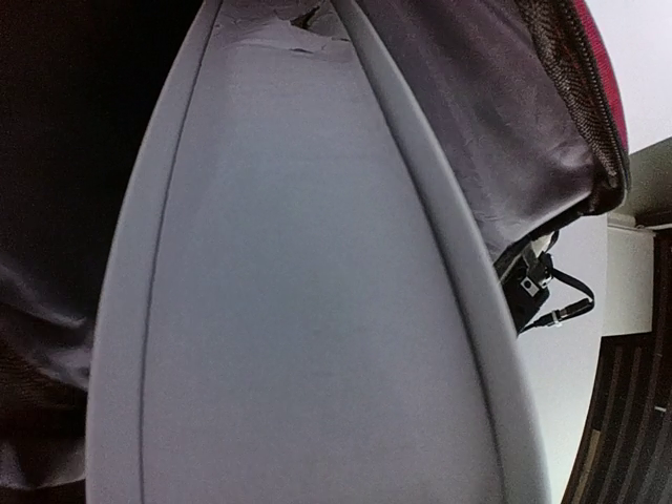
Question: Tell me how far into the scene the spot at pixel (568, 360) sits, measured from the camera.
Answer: Maybe 743 millimetres.

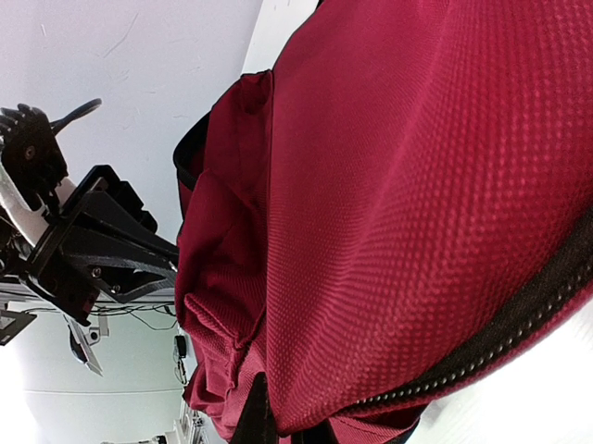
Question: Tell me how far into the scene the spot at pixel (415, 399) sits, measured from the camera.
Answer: Maybe 73 millimetres.

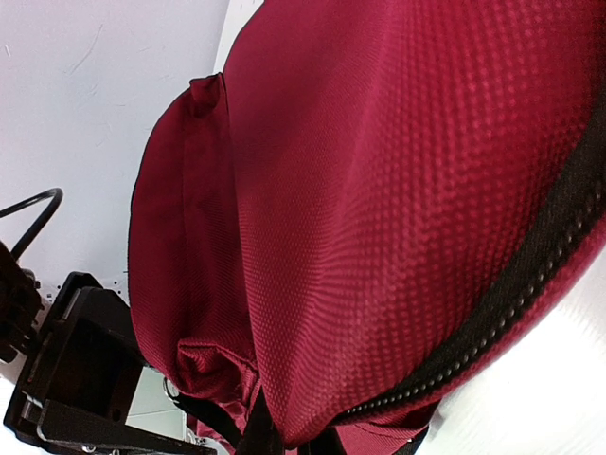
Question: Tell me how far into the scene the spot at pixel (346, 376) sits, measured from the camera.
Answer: Maybe 72 millimetres.

